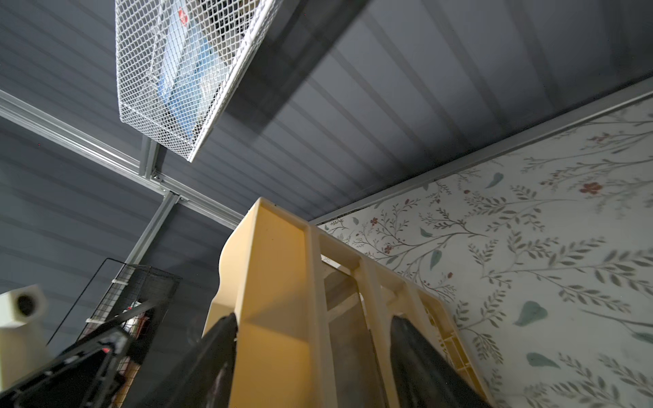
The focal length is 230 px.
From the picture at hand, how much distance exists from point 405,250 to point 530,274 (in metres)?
0.160

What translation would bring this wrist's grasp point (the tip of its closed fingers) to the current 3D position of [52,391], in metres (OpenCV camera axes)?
(-0.190, 0.078, 0.069)

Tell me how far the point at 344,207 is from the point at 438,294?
0.310m

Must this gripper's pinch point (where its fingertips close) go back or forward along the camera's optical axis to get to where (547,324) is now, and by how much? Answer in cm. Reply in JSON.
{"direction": "forward", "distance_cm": 13.1}

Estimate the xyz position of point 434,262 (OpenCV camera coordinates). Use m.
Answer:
(0.175, 0.087, 0.341)

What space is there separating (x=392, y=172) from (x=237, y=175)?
0.424m

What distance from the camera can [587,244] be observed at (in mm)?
228

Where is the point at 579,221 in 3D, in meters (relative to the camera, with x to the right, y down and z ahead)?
(0.277, 0.021, 0.241)

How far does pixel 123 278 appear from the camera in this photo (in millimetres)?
621

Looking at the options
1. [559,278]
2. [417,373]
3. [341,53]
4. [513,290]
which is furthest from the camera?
[341,53]

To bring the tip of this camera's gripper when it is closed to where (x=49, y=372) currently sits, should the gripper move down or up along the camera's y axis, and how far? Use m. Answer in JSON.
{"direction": "down", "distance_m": 0.065}

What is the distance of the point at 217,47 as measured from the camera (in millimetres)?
272

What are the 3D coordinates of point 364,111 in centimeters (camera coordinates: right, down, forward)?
(8.4, -14.4, 40.0)

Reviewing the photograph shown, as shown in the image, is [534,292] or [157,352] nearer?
[534,292]

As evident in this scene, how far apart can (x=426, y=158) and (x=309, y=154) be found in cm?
24.4

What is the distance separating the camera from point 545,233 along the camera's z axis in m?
0.257

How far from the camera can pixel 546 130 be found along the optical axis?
313 mm

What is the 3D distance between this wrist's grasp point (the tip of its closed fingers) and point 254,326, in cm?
2.6

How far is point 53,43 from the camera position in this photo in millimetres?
426

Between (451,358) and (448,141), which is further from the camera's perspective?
(448,141)

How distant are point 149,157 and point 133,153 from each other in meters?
0.090

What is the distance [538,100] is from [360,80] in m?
0.250

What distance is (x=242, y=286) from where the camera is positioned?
104 millimetres

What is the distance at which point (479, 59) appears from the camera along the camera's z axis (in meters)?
0.299

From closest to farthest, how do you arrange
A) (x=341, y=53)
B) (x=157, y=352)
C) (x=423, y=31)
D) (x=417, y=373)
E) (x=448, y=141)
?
(x=417, y=373) < (x=423, y=31) < (x=341, y=53) < (x=448, y=141) < (x=157, y=352)

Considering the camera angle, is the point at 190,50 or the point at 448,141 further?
the point at 448,141

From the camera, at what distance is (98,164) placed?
674mm
